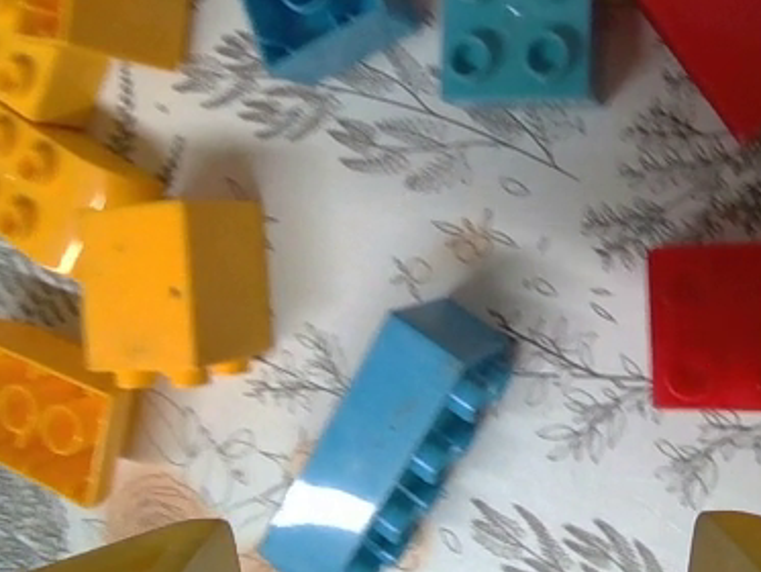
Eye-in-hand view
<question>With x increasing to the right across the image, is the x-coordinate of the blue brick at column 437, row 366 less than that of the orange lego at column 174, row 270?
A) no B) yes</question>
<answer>A</answer>
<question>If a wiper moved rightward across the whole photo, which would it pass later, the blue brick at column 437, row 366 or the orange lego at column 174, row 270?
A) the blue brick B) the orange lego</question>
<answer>A</answer>
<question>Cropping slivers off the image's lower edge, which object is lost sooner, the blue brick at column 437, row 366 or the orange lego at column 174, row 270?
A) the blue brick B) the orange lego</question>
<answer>A</answer>
